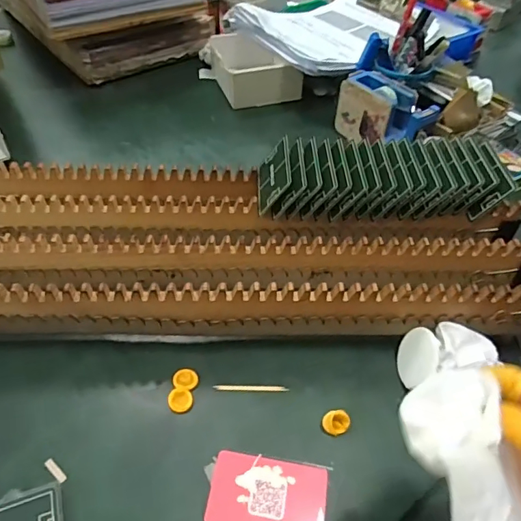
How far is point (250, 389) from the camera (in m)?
0.410
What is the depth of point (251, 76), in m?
0.732
